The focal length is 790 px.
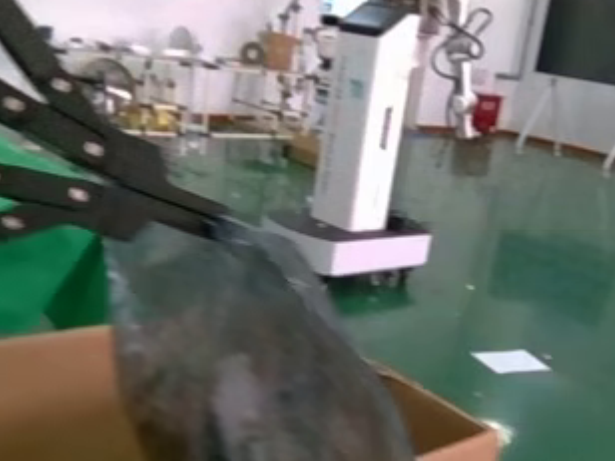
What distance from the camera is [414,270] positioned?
3773mm

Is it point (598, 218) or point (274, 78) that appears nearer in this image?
point (598, 218)

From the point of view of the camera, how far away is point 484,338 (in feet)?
9.930

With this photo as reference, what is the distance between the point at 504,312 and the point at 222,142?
308.6cm

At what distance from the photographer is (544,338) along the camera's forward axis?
10.165ft

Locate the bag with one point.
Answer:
(250,436)

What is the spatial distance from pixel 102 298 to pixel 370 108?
1.869m

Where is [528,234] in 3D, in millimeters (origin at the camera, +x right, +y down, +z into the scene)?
(1340, 24, 4693)

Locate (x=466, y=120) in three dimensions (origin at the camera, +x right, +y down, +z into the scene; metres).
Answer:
(0.700, -0.480, 3.458)

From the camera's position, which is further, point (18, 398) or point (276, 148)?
point (276, 148)

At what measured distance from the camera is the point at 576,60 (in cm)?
673.3

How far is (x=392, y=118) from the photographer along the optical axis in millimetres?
3241

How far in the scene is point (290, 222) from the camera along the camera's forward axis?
333.1cm

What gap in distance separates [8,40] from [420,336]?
2.814m

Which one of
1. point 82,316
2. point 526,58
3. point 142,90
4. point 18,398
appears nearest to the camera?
point 18,398

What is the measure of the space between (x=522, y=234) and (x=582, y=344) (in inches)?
65.24

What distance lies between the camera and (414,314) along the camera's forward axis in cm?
321.6

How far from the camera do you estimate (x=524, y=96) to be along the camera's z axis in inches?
281.20
